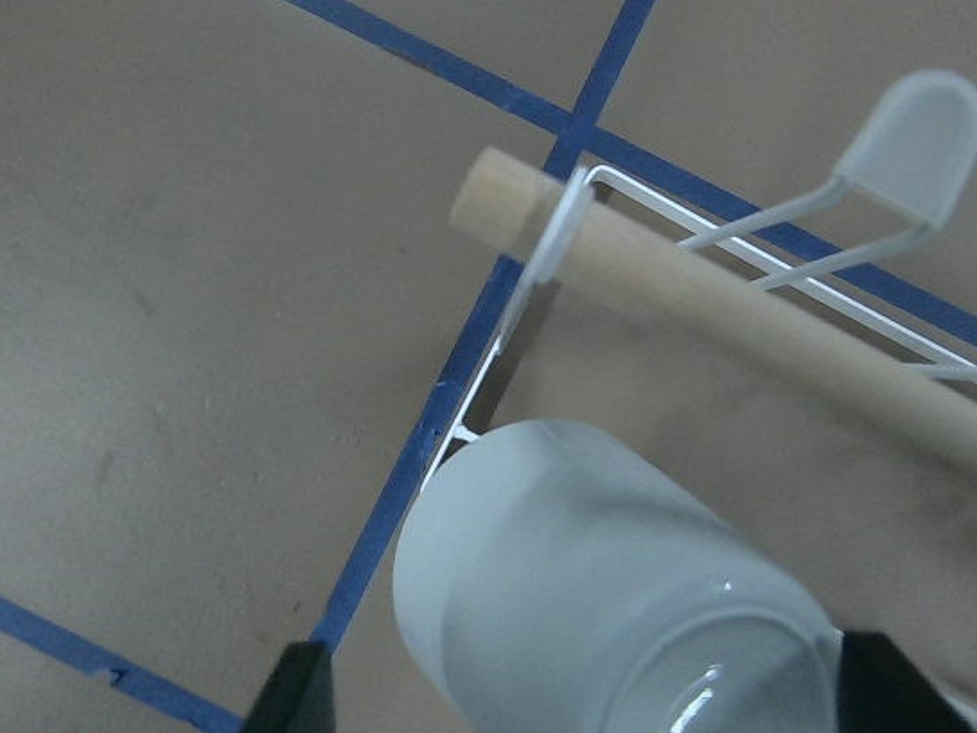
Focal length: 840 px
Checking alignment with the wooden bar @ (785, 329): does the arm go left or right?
Right
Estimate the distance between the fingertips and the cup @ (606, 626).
30 millimeters
